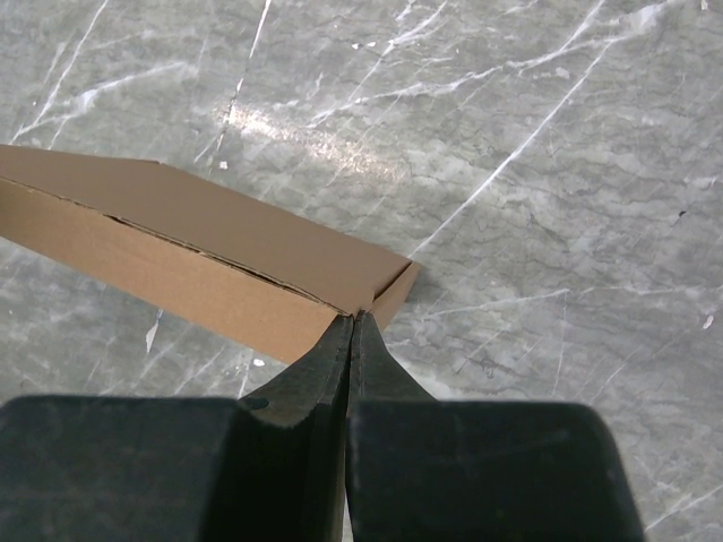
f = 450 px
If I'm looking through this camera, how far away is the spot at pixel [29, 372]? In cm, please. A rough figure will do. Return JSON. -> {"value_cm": 36}
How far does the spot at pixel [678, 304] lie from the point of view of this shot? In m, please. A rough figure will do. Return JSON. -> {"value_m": 0.26}
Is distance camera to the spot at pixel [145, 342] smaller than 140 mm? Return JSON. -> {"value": false}
